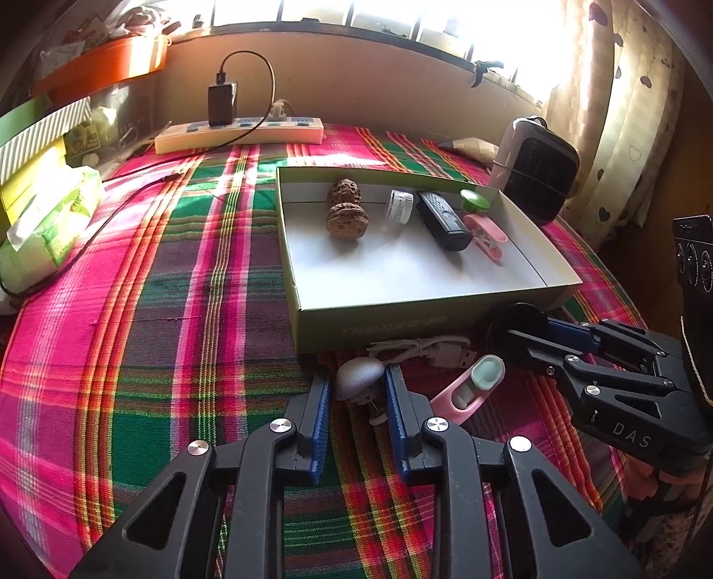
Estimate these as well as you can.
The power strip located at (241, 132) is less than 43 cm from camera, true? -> Yes.
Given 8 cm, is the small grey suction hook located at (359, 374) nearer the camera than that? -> No.
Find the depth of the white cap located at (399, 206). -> About 20.9 cm.
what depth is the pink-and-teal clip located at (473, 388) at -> About 11.7 cm.
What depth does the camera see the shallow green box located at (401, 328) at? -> About 13.5 cm.
